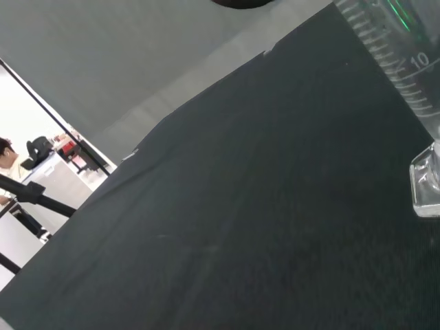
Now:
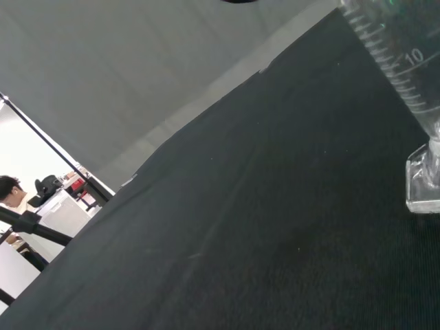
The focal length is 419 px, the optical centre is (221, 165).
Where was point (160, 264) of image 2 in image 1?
[176, 252]
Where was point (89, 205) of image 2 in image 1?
[79, 168]
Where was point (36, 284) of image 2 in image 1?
[41, 257]
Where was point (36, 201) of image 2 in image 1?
[29, 164]
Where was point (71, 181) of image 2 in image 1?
[62, 144]
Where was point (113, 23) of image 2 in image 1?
out of view
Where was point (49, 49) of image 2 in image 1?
[45, 11]
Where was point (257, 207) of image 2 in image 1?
[271, 207]
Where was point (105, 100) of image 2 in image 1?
[101, 66]
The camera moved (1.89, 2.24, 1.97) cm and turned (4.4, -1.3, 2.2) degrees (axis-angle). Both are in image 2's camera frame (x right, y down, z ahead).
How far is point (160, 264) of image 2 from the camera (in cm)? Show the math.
Match in image 1: (176, 252)
Lens distortion: small
Corrected for the turn = (176, 252) rotated by (-4.4, 1.3, -2.2) degrees = (189, 287)
Parallax in x = 189 − 160 = 29 px
Pixels from centre = 189 − 221 = -32 px
Depth = (focal length × move right − pixels from centre × move ahead) / parallax = (419 × 1.89 − (-32) × 1.97) / 29 = (791.91 − (-63.04)) / 29 = 854.95 / 29 = 29.5 cm
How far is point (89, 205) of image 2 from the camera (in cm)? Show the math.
Match in image 1: (79, 168)
Lens distortion: small
Corrected for the turn = (79, 168) rotated by (-4.4, 1.3, -2.2) degrees = (90, 205)
Parallax in x = 90 − 89 = 1 px, too small to triangulate
Estimated depth ≈ 740.0 cm
